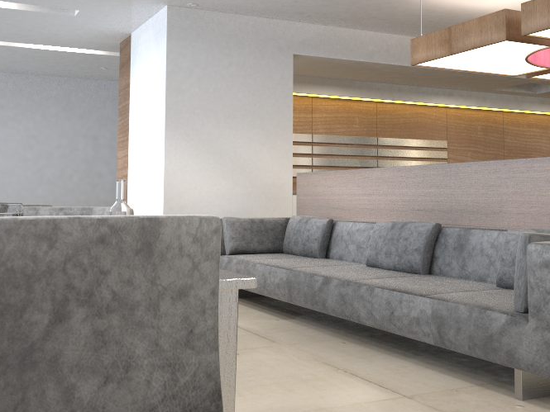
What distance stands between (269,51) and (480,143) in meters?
3.95

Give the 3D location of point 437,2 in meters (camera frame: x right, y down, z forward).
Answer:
(1.41, -1.77, 6.18)

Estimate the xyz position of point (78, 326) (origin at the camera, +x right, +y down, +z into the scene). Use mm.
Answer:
(-298, 182, 1151)

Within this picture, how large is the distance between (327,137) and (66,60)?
344 cm

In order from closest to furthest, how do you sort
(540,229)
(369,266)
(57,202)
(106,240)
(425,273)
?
1. (106,240)
2. (540,229)
3. (425,273)
4. (369,266)
5. (57,202)

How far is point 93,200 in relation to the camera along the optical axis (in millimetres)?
10686

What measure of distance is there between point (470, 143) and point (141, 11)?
483 cm

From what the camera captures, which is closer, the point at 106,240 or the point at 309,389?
the point at 106,240

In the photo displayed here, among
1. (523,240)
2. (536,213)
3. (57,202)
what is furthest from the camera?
(57,202)

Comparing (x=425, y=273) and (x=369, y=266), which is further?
(x=369, y=266)

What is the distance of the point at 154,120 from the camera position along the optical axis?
22.1 ft

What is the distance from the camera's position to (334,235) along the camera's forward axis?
5.43 metres

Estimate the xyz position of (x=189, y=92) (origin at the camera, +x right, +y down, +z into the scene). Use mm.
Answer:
(-763, -1015, 6530)

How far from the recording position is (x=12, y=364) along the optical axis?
3.64ft

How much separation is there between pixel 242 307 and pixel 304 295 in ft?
3.36

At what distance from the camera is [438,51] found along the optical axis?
5633mm

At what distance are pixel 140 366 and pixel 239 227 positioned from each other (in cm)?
465

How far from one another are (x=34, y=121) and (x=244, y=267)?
6.12 metres

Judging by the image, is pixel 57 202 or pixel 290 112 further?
pixel 57 202

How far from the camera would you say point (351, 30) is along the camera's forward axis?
7230 mm

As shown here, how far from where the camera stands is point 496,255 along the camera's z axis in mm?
3844

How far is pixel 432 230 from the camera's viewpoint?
429cm

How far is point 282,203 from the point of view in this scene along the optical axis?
22.7ft
